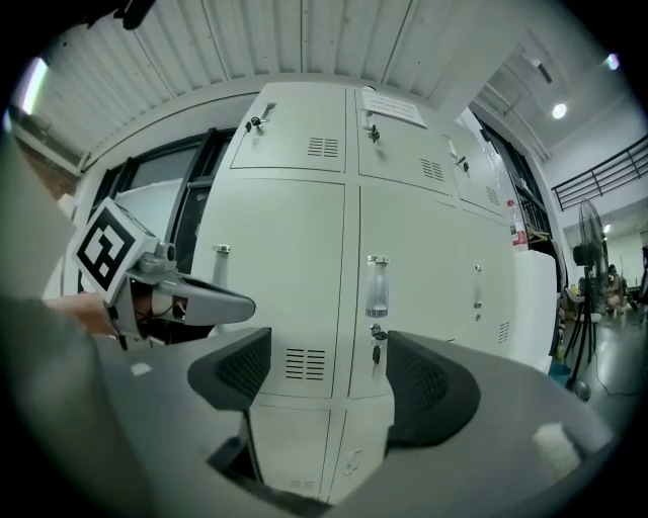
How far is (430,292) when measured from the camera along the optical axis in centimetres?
27.1

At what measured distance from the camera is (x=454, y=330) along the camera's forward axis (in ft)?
0.855

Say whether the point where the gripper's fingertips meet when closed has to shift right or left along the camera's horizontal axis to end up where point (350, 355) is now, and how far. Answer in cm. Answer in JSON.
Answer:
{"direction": "right", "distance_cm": 5.0}

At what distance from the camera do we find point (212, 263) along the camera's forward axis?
24.9cm

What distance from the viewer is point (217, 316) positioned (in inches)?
4.97

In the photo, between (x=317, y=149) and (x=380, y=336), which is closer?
(x=380, y=336)

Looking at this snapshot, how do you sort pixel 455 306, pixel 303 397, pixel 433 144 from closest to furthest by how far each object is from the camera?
pixel 303 397 < pixel 455 306 < pixel 433 144

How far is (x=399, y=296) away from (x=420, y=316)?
64 mm

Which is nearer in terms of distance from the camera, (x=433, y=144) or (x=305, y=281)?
(x=305, y=281)

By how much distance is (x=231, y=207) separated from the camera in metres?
0.271

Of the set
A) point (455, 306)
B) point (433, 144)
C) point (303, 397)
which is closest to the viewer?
point (303, 397)

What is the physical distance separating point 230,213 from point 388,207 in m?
0.319

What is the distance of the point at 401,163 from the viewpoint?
321mm

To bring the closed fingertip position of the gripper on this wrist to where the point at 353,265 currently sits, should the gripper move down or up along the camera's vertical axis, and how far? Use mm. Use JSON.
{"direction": "up", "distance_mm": 37}

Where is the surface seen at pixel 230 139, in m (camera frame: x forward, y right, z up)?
(1.239, -1.028, 1.263)

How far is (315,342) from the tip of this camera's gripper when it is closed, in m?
0.164

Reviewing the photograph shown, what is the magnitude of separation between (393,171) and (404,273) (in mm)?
236

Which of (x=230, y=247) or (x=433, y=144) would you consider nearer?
(x=230, y=247)

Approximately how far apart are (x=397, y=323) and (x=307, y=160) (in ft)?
1.246

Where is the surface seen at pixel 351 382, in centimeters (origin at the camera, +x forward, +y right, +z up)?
(23.0, 4.7, -23.1)

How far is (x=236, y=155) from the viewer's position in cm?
29.4

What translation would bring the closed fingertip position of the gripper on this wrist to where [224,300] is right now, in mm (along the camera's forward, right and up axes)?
(26, -95, 9)

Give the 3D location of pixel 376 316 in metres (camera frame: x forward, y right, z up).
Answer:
(0.255, 0.089, -0.106)

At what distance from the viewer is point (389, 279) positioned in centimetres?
26.9

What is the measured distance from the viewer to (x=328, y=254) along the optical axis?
0.269 m

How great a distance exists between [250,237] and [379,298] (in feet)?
0.852

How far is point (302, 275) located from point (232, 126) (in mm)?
1806
